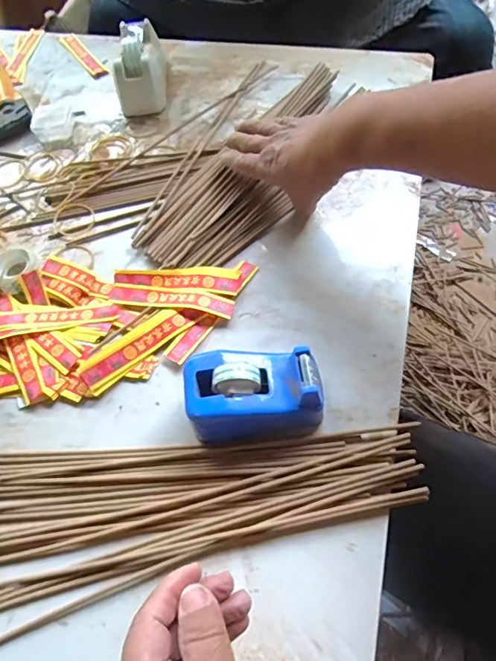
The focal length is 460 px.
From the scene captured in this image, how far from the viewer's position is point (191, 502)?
1.104ft

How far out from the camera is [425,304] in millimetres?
877

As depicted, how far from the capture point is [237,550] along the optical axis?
322 millimetres

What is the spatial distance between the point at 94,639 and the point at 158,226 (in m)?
0.346

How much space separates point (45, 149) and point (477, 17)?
0.578 metres

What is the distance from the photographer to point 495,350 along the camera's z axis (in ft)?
2.724

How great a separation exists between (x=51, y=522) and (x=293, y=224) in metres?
0.329

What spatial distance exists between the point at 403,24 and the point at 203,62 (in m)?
0.285

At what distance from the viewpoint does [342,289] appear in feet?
1.377

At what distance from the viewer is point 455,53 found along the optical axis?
0.623 meters

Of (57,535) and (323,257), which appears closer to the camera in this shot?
(57,535)

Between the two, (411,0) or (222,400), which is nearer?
(222,400)

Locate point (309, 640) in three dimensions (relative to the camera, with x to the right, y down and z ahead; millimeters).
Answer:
(39, 196, 294)

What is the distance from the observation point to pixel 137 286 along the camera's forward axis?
42.9cm

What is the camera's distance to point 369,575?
12.15 inches

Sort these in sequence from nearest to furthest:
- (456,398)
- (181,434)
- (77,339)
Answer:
(181,434), (77,339), (456,398)

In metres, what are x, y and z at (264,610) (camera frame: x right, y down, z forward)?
(0.011, 0.183, 0.304)

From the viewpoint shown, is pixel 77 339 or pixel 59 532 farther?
pixel 77 339

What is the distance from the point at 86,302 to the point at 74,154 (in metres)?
0.220

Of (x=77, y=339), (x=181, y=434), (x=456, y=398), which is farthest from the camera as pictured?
(x=456, y=398)

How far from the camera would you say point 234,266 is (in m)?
0.437

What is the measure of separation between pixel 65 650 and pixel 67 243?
13.63 inches

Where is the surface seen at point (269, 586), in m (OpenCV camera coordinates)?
(0.014, 0.171, 0.311)
